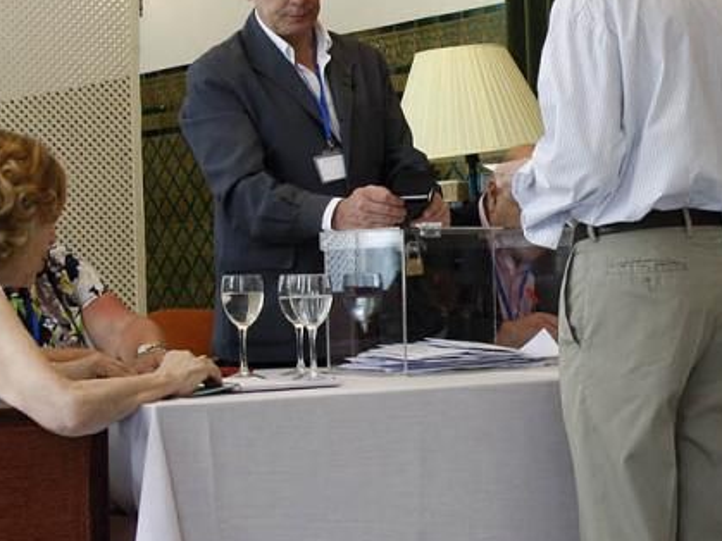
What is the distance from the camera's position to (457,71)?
5.74 meters

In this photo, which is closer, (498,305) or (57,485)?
(57,485)

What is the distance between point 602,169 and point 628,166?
0.07 m

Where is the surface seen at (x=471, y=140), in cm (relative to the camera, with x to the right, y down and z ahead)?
(35, -41, 564)

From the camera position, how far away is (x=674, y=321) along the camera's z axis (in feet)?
9.27

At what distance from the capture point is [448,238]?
3.42 metres

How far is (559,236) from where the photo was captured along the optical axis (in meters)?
3.01

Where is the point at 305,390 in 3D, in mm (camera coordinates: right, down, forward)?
(-89, 198, 2955)

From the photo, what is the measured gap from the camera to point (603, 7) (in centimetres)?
286

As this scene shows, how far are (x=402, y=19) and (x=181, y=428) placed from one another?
447 cm

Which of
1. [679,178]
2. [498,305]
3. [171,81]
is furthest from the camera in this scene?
[171,81]

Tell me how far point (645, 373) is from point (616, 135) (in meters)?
0.39

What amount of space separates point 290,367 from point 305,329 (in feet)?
1.16

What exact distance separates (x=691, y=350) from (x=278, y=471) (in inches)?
27.2

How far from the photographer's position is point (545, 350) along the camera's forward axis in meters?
3.37

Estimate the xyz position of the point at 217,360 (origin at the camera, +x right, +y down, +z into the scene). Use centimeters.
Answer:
(-31, 20, 404)

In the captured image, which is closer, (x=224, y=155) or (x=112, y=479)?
(x=112, y=479)

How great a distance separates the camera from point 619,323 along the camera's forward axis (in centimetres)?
285

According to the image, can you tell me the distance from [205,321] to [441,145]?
0.93 metres

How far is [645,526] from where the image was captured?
9.35 feet

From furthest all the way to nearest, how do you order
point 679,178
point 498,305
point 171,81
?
1. point 171,81
2. point 498,305
3. point 679,178

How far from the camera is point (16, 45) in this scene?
6.22 m
